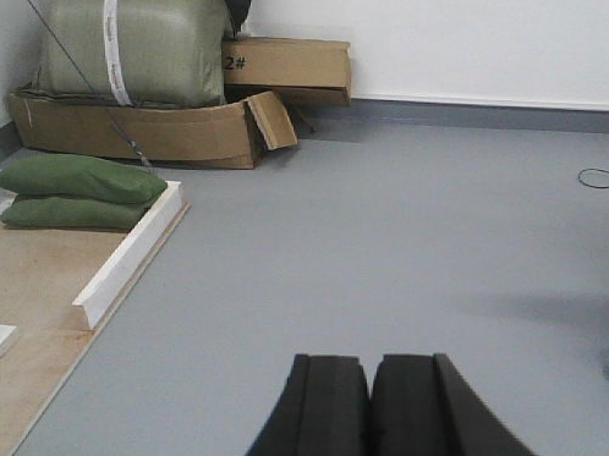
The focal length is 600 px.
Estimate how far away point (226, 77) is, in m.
2.41
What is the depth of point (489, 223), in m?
2.02
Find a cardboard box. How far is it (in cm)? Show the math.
Pixel: (310, 71)
Endpoints: (285, 101), (288, 39)
Apparent size = √((288 - 285)² + (101 - 39)²) = 62 px
Actual size ≈ 24.6 cm
Depth = focal length × actual size / apparent size = 600 × 24.6 / 62 = 238.1 cm
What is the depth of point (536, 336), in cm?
153.5
